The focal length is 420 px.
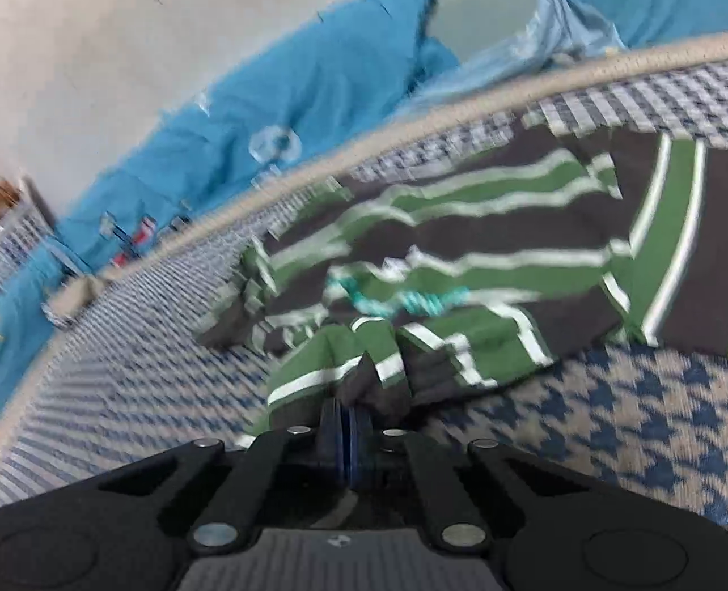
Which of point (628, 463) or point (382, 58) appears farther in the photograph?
point (382, 58)

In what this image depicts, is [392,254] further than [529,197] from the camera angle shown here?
Yes

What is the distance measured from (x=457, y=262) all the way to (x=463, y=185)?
3.13 inches

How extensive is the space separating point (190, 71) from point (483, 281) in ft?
1.862

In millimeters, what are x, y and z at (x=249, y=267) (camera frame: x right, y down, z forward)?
(-108, -27, 393)

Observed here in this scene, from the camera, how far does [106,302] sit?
652 millimetres

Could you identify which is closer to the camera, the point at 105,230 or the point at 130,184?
the point at 130,184

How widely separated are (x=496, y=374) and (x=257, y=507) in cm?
15.2

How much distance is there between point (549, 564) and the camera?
46 mm

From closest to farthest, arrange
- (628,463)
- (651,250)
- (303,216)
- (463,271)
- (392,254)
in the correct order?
(628,463), (651,250), (463,271), (392,254), (303,216)

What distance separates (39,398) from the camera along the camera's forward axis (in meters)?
0.536

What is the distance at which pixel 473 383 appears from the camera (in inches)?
7.52

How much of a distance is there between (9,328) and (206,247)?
0.472 meters

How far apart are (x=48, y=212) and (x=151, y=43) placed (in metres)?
0.571

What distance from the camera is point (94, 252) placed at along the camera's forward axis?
28.47 inches

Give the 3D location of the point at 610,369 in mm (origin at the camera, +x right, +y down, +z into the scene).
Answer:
(117, 33, 174)

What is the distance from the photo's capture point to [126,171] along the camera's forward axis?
606mm

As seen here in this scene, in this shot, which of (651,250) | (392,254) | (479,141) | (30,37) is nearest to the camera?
(651,250)

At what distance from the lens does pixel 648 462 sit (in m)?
0.134

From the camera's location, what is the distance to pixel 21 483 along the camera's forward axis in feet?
1.254

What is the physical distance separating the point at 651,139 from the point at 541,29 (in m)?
0.182

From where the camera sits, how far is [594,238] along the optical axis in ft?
0.710

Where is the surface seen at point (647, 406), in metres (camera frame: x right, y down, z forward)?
(0.125, 0.047, 0.151)
